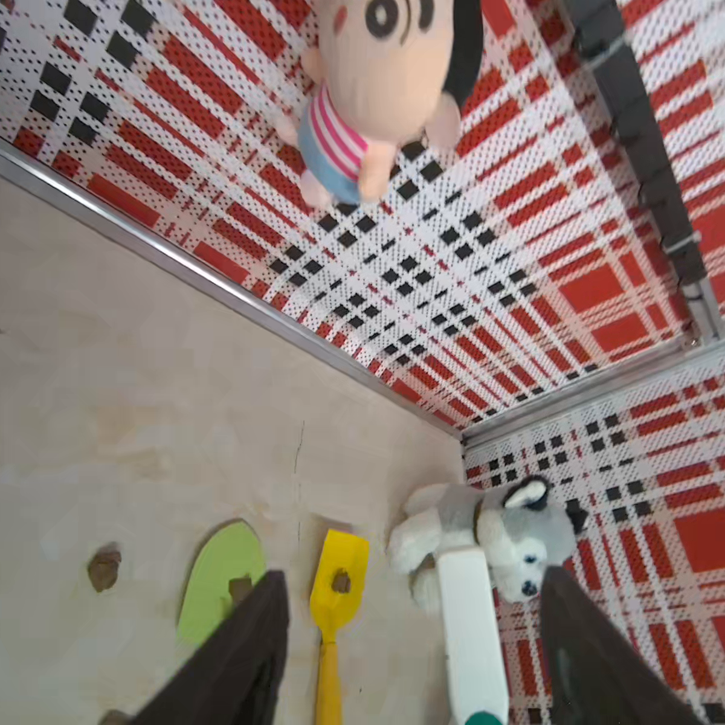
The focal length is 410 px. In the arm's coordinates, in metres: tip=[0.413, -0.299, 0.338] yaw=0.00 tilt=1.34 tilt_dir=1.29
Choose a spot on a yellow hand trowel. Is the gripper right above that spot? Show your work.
Yellow hand trowel: pixel (336, 595)
Where the gripper would land: (3, 693)
Gap right in the picture ≈ 0.244 m
Gap up in the picture ≈ 0.094 m
Picture right, in the arm's axes = (cos(yaw), sin(yaw)) = (cos(0.00), sin(0.00)) = (1.000, 0.000)
Picture up, in the arm's axes = (-sin(yaw), cos(yaw)) = (0.000, 1.000)
Move = gap right × picture right + gap up × picture up = 0.244 × (1.000, 0.000) + 0.094 × (0.000, 1.000) = (0.244, 0.094) m
Goal = tip + move = (0.413, -0.299) + (0.244, 0.094) = (0.657, -0.205) m
Length of the move = √(0.244² + 0.094²) = 0.261 m
Lined up (within 0.02 m)? 0.261 ≥ 0.02, so no
